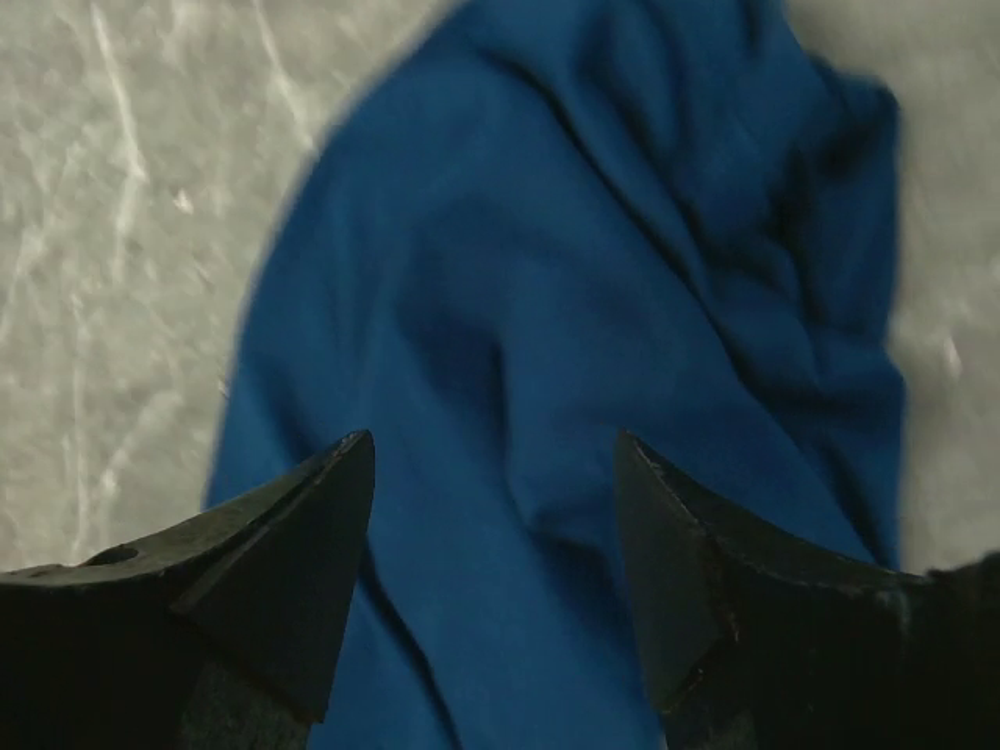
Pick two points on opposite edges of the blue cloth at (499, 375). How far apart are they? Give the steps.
Physical size ≈ 28.2 cm
Edges: (233, 375), (897, 375)
Apparent size = 897 − 233 = 664 px
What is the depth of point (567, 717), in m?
0.234
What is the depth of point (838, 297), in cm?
20.8
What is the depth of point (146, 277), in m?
0.352
